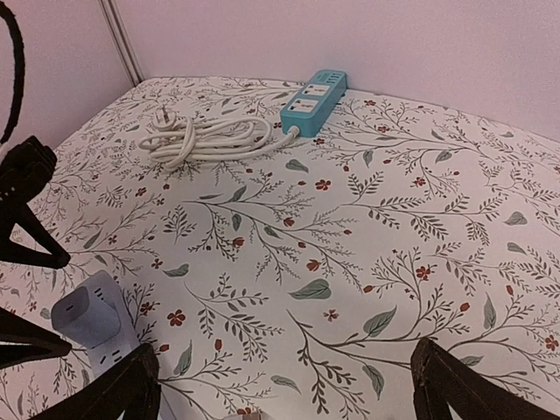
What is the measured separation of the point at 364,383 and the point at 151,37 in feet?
2.524

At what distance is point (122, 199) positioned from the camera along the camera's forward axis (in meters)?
0.364

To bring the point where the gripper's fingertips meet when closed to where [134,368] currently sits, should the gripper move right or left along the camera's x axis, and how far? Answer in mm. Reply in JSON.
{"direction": "left", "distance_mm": 47}

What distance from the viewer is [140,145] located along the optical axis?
38.0 cm

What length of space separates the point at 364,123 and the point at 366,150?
0.060 metres

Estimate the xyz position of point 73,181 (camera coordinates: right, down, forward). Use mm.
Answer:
(-358, -46, 427)

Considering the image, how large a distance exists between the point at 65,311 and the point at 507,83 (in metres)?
0.560

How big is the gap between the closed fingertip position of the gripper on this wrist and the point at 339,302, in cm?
14.5

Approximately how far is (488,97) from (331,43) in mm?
258

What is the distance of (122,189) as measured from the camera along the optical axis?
0.380 meters

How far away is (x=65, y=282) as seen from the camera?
28.3cm

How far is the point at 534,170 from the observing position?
0.284 metres

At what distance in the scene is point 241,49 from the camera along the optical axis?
0.515 m

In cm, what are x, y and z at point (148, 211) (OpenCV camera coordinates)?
(-16.2, 0.4, 33.9)

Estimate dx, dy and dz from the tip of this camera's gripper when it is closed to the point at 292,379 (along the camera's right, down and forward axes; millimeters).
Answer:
(7, 72, 100)

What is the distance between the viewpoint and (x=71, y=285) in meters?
0.278

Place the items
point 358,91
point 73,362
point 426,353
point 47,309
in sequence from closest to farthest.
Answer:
point 426,353, point 73,362, point 47,309, point 358,91

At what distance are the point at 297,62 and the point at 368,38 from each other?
0.462 feet

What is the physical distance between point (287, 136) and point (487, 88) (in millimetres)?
303

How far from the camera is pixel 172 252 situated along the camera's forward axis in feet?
0.953

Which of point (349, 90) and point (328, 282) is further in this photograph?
point (349, 90)

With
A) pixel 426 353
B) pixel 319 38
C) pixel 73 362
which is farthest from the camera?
pixel 319 38

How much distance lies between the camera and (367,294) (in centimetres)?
22.9

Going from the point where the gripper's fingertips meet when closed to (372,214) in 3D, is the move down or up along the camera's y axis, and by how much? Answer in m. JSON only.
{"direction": "up", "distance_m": 0.046}

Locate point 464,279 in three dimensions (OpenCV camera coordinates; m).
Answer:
(0.157, 0.061, 0.219)

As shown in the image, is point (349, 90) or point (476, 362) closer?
point (476, 362)

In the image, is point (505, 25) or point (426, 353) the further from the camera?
point (505, 25)
